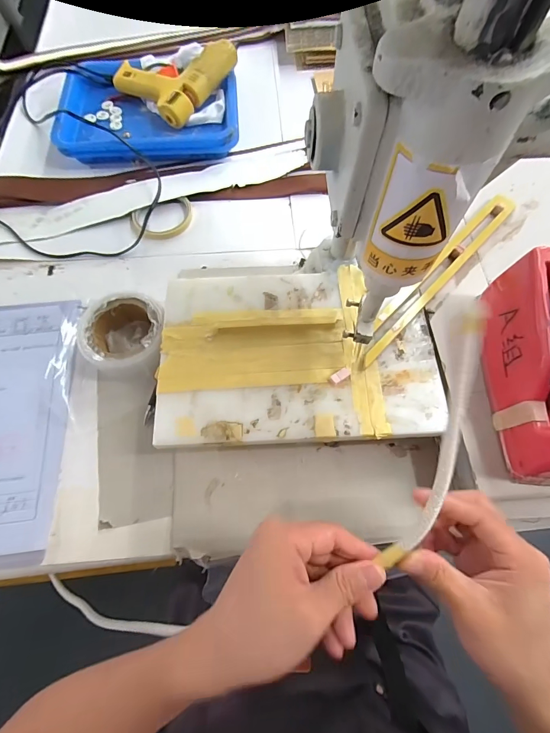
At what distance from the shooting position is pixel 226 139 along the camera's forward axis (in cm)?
56.7

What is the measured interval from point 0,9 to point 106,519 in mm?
2351

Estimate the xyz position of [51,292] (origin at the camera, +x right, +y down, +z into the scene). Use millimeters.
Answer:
(-305, -101, 496)

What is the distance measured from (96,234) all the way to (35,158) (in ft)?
0.599

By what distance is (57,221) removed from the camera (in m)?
0.536

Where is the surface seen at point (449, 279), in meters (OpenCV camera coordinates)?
(0.206, -0.102, 0.428)

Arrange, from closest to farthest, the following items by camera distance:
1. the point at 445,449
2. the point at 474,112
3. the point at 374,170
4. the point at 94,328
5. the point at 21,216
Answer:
the point at 474,112, the point at 374,170, the point at 445,449, the point at 94,328, the point at 21,216

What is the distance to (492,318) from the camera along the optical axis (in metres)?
0.366

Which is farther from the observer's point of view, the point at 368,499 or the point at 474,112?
the point at 368,499

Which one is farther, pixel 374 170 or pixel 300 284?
pixel 300 284

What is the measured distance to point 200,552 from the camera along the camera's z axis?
36.9 centimetres

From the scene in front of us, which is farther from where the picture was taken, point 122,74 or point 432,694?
point 122,74

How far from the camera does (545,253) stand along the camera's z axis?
33.1 cm

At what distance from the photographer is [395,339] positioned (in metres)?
0.399

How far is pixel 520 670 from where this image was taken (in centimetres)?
23.2

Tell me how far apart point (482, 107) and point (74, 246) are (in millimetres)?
535

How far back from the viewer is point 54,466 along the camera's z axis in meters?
0.405

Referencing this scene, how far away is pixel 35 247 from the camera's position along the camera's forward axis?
0.516 metres

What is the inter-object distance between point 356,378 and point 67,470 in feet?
1.097

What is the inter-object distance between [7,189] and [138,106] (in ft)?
0.840

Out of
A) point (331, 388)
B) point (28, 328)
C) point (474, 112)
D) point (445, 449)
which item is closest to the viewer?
point (474, 112)

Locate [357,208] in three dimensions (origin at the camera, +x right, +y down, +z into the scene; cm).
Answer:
(5.2, -9.9, 22.7)

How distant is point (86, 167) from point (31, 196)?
0.319ft
